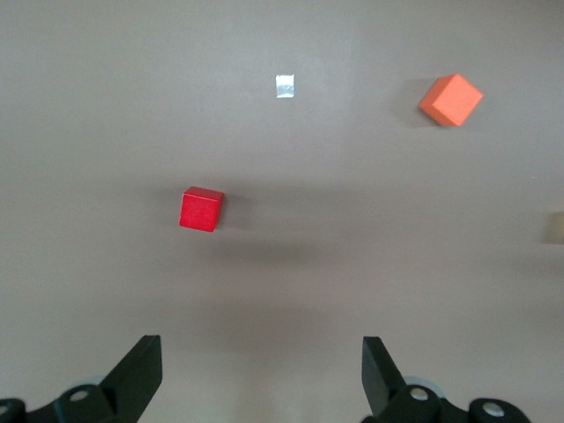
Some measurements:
What's the minimum gripper opening that fits around the orange-red cube at (x=453, y=97) in millimetres? -> Around 64 mm.
